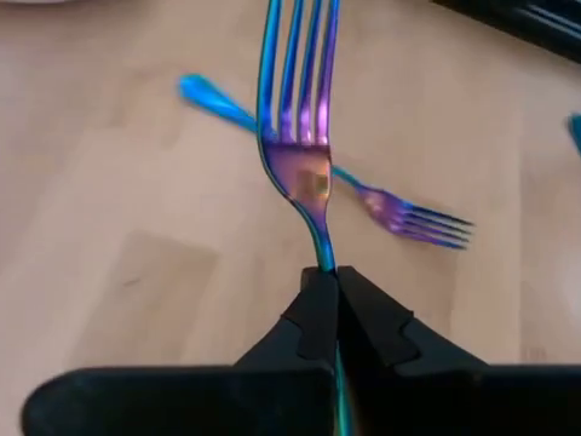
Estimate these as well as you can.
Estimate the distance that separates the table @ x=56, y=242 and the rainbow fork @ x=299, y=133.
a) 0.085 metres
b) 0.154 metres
b
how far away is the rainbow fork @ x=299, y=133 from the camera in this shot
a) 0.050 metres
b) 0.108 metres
b
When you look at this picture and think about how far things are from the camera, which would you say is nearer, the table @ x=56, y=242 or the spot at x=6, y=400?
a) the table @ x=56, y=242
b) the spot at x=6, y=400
b
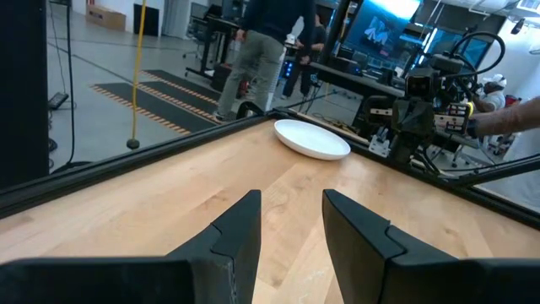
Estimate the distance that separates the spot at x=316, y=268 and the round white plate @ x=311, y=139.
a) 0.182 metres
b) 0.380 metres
b
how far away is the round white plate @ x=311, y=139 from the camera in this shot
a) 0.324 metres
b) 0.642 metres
b
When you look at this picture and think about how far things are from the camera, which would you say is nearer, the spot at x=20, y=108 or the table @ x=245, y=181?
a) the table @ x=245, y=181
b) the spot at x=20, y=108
a
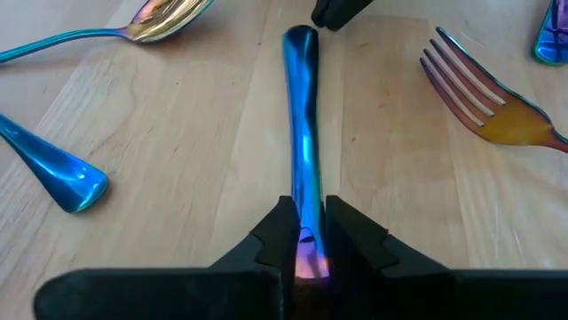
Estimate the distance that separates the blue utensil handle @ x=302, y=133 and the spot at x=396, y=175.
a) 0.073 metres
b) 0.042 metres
b
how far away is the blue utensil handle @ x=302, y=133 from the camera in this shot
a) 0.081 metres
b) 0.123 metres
b
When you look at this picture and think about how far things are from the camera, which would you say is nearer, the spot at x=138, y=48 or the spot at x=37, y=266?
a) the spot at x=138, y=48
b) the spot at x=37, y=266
b
